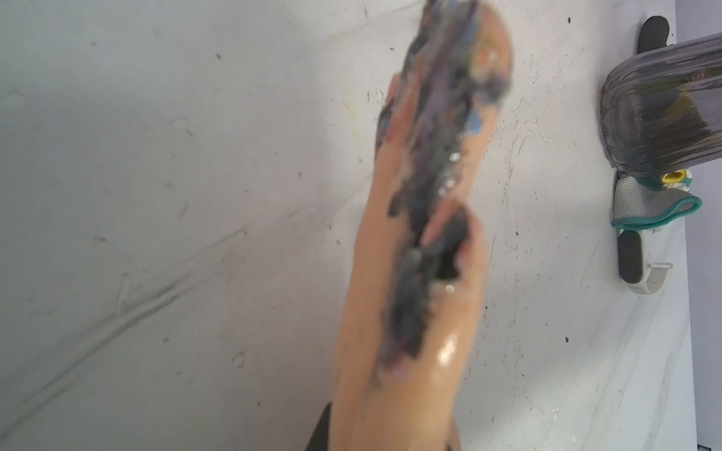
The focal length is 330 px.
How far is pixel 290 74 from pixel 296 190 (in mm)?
39

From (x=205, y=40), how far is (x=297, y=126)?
36mm

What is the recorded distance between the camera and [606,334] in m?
0.280

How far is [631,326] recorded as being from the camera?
0.318m

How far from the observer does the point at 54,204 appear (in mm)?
86

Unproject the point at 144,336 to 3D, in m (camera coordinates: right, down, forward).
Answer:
(-0.059, 0.029, 0.095)

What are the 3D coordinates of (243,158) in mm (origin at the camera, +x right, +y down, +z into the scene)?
(-38, -20, 111)

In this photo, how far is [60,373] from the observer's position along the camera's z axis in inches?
3.34

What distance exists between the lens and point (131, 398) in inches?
3.64

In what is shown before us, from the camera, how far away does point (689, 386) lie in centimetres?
44.5

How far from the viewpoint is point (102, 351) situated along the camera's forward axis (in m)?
0.090

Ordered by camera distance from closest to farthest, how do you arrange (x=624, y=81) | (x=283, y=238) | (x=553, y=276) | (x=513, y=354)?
(x=283, y=238) → (x=513, y=354) → (x=553, y=276) → (x=624, y=81)

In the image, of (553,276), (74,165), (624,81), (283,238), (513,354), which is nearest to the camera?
(74,165)

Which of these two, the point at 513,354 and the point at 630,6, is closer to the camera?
the point at 513,354

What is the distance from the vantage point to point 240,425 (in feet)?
0.354

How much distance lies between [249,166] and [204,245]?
0.090 ft

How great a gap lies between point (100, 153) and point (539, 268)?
232 millimetres

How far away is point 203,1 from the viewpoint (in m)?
0.107

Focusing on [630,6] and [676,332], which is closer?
[630,6]

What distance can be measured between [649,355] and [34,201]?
498mm

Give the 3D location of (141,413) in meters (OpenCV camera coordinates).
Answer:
(-0.059, 0.048, 0.094)

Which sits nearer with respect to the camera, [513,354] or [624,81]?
[513,354]

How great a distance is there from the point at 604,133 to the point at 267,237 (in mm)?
315
